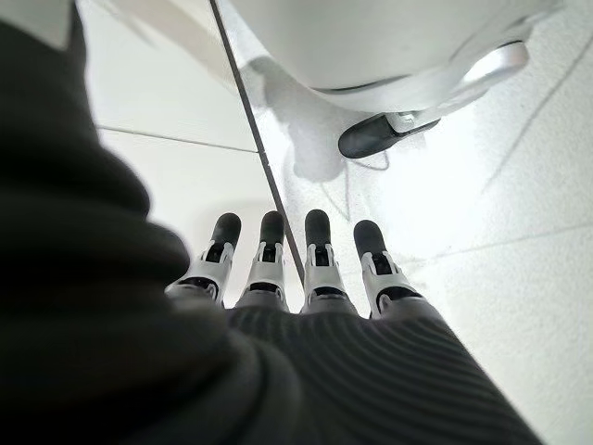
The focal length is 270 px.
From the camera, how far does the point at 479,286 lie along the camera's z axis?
49.4 cm

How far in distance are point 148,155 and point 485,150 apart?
518 mm

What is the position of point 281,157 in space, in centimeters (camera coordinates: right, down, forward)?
(2.0, -14.2, 58.6)

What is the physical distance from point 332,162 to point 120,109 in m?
0.389

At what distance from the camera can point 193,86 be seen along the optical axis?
1.299ft

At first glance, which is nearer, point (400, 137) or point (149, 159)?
point (149, 159)

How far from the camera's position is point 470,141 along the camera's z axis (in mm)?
468

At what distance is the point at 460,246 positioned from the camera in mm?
496

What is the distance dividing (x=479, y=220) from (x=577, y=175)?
0.148 metres

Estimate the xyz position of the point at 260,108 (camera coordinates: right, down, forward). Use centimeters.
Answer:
(-2.3, -24.6, 58.6)

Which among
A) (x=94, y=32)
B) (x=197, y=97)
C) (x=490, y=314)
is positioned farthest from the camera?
(x=490, y=314)

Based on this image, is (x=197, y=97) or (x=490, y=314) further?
(x=490, y=314)

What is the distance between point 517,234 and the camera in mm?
462

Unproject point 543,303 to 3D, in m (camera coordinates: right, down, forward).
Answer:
(0.459, 0.134, 0.461)

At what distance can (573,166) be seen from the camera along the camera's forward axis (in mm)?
422

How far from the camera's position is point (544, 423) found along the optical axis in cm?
48.1

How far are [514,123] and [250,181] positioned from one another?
0.438 metres

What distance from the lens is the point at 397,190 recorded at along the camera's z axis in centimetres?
52.0

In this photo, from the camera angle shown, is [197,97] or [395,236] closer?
[197,97]

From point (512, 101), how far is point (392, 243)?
296mm

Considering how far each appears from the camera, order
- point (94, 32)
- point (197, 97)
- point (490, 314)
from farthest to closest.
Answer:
point (490, 314), point (197, 97), point (94, 32)

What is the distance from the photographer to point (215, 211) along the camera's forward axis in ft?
1.183

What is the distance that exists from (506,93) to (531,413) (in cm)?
56.8
